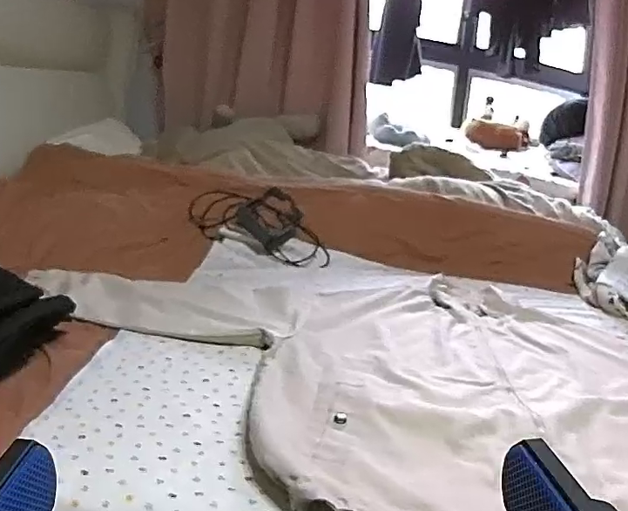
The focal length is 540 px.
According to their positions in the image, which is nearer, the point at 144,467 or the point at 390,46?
the point at 144,467

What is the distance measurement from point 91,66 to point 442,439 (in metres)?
1.64

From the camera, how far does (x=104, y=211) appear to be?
3.276ft

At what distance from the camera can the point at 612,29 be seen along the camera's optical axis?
1.64 m

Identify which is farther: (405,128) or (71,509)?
(405,128)

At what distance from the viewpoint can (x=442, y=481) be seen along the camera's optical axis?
427 millimetres

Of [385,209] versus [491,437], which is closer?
[491,437]

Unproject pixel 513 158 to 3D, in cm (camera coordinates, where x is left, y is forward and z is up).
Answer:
(-94.6, 238.3, 46.3)

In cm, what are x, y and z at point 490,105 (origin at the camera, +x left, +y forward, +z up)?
(-96.5, 271.6, 81.7)

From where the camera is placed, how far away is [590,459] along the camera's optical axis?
48.0cm

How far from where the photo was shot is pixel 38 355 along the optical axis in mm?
552

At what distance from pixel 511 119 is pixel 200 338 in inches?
98.27

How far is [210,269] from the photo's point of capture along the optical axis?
980 mm

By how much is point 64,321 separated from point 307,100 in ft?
4.65

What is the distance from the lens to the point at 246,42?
5.938ft

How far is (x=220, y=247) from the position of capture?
1.06 metres

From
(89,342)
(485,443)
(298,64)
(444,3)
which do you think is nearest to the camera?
(485,443)

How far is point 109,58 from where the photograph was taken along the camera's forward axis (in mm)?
1721

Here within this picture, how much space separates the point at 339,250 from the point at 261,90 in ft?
3.14

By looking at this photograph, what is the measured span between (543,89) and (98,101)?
2.25 metres

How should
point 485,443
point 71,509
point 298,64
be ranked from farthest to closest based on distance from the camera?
point 298,64, point 485,443, point 71,509

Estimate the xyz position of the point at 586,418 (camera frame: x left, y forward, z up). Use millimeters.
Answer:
(-333, 565, -191)

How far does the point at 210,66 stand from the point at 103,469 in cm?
169.8
